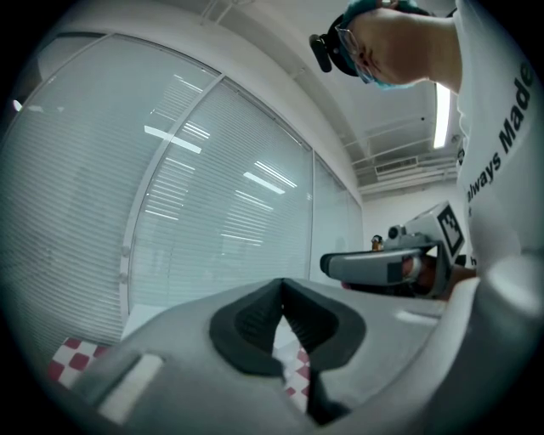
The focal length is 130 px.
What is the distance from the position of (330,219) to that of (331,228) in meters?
0.116

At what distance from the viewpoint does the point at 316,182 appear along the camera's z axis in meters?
1.388

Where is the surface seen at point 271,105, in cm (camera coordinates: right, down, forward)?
(-3.0, -106.7, 100.6)

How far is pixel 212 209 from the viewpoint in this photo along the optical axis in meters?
0.582

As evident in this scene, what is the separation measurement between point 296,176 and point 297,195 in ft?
0.621

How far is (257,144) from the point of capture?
84.3 centimetres

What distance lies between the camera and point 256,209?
2.525 ft

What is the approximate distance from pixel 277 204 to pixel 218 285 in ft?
2.058

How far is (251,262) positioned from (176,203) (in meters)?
0.483

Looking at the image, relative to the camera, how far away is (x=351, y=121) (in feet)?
6.382

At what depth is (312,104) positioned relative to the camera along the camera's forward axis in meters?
1.747

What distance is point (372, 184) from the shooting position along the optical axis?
2723mm

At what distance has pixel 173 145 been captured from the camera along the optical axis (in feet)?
1.508

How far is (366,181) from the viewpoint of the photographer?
9.831ft

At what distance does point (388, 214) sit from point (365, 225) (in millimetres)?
688

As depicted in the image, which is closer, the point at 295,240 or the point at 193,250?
the point at 193,250

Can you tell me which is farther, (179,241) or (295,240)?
(295,240)

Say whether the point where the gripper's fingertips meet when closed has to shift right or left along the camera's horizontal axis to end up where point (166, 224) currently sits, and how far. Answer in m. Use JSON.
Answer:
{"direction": "left", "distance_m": 0.446}

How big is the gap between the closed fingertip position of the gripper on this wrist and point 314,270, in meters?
1.203

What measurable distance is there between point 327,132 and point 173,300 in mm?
2789

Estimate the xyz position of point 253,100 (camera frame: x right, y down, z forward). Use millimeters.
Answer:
(-179, -991, 866)

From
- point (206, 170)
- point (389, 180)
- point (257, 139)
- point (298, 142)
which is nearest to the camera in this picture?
point (206, 170)

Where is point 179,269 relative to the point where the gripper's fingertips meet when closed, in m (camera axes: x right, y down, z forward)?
(-0.403, 0.169, 0.330)

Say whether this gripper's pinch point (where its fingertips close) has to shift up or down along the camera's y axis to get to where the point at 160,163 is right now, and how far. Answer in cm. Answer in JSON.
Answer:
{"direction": "up", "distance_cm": 28.1}

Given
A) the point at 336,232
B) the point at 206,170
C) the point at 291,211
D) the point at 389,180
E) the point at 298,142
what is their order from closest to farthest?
the point at 206,170, the point at 291,211, the point at 298,142, the point at 336,232, the point at 389,180

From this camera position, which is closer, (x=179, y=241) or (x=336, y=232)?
(x=179, y=241)

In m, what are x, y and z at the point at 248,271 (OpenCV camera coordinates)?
(-0.145, 0.308, 0.675)
